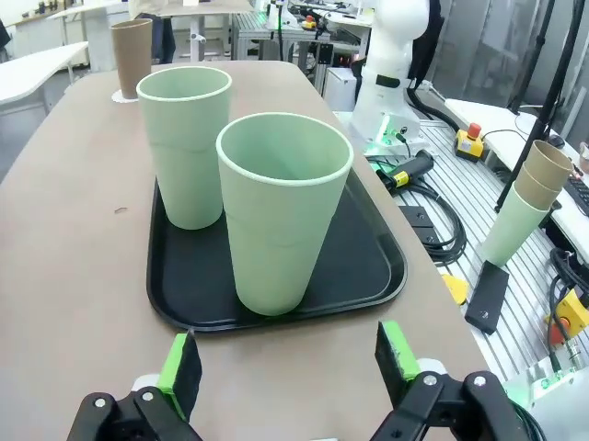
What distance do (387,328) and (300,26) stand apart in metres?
2.43

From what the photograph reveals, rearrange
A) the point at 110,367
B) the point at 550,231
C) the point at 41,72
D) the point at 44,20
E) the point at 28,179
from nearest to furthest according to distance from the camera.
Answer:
the point at 110,367, the point at 28,179, the point at 550,231, the point at 41,72, the point at 44,20

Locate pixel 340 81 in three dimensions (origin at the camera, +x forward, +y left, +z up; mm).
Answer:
(2122, -356, 1004)

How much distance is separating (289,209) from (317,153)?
6.5 centimetres

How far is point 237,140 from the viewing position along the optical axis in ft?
0.73

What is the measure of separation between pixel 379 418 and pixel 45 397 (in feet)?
0.90

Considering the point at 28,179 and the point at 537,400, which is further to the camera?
the point at 28,179

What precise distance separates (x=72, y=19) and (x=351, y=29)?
3.19 m

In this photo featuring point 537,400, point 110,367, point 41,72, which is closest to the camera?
point 110,367

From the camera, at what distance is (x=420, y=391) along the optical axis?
0.09 m

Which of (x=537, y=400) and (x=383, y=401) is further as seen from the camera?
(x=537, y=400)

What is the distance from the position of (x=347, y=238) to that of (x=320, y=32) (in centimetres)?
225.4

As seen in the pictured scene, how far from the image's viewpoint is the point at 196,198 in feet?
1.05

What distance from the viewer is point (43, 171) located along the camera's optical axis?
405 mm

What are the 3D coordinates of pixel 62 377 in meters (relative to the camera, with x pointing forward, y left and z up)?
(0.215, 0.189, -0.126)

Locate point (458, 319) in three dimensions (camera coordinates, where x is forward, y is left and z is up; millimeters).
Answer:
(302, -174, -94)

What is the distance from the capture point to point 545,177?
0.41m

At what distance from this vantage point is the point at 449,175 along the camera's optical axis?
77.6cm

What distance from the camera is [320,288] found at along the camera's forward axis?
31.1 centimetres

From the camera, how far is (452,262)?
22.22 inches

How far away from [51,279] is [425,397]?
34.5 centimetres

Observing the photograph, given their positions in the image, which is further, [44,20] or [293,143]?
[44,20]

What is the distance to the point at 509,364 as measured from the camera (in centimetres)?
40.8
